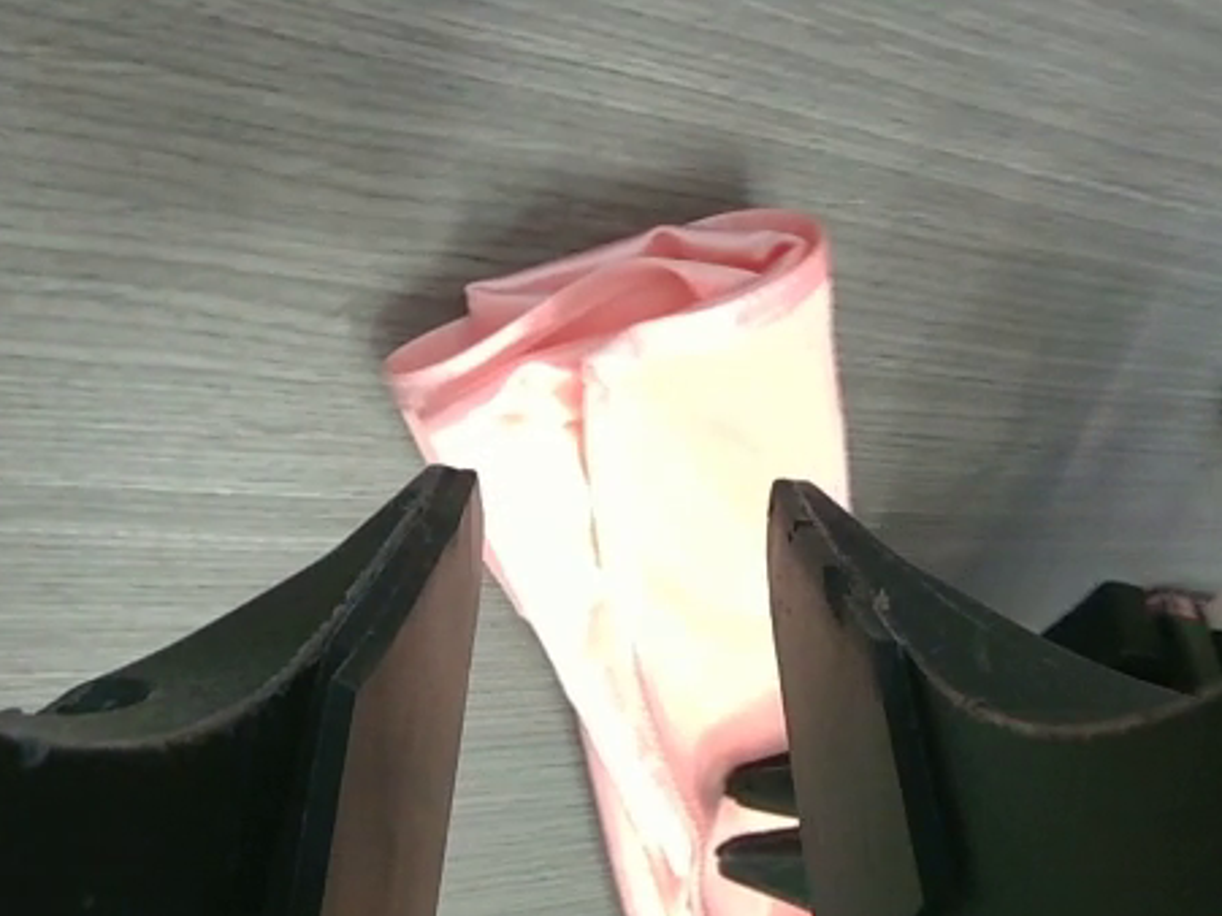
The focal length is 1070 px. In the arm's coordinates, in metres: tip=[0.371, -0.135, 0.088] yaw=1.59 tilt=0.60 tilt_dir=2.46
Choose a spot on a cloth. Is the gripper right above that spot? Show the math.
Cloth: pixel (627, 388)
Where the gripper would land: (498, 344)
Gap right in the picture: about 0.021 m
Gap up in the picture: about -0.008 m
Picture right, in the arm's axes = (cos(yaw), sin(yaw)) = (cos(1.59), sin(1.59)) = (-0.019, 1.000)
Picture up, in the arm's axes = (-sin(yaw), cos(yaw)) = (-1.000, -0.019)
Move = gap right * picture right + gap up * picture up = 0.021 * (-0.019, 1.000) + (-0.008) * (-1.000, -0.019) = (0.008, 0.021) m
New position = tip + move = (0.371, -0.135) + (0.008, 0.021) = (0.379, -0.114) m
Distance to move = sqrt(0.008^2 + 0.021^2) = 0.022 m
Lined up (within 0.02 m)? 0.022 >= 0.02, so no
